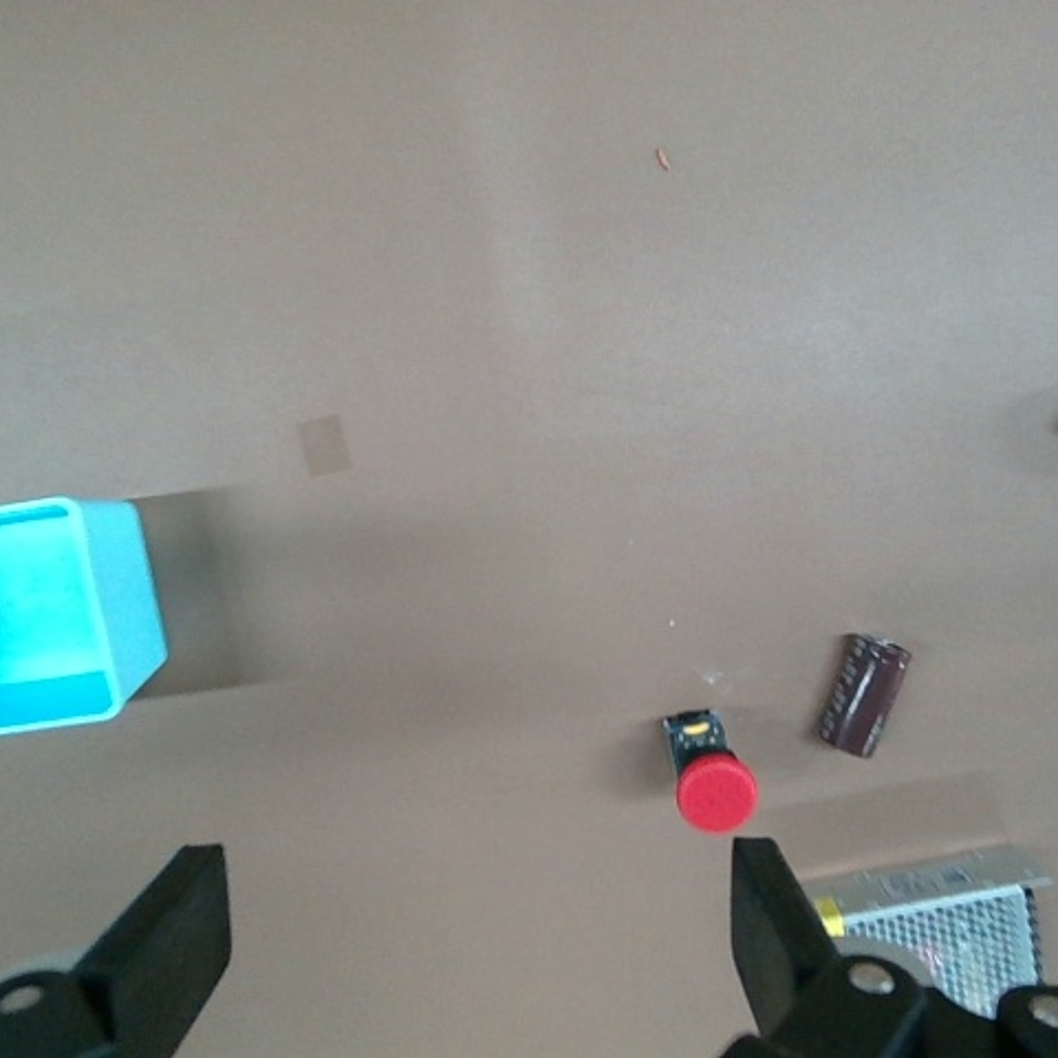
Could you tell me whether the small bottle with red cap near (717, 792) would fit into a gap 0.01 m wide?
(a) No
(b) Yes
a
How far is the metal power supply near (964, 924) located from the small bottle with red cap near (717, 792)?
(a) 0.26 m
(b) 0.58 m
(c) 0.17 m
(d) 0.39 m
c
